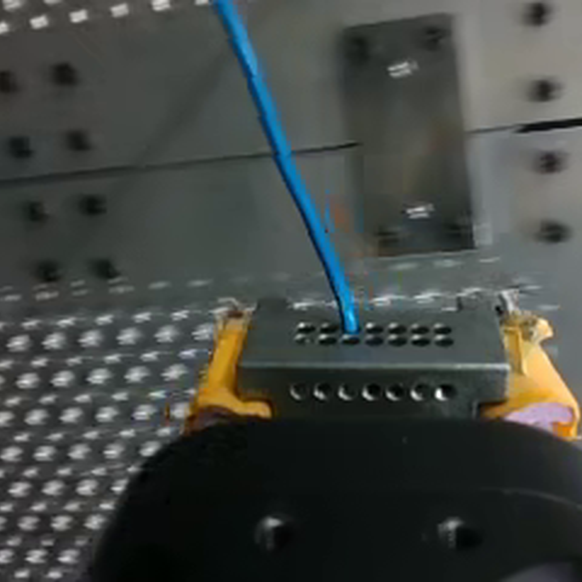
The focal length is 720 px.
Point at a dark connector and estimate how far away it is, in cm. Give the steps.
Pixel: (369, 374)
Opposite edges: (238, 360), (505, 354)
Size in pixels = √((505 − 238)² + (360 − 354)²) = 267 px
Physical size ≈ 4.4 cm
Distance from the camera = focal length × physical size ÷ size in pixels = 720 × 4.4 ÷ 267 = 11.9 cm
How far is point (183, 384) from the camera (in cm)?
37.0
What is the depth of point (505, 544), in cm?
7.3
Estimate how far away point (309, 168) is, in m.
0.336
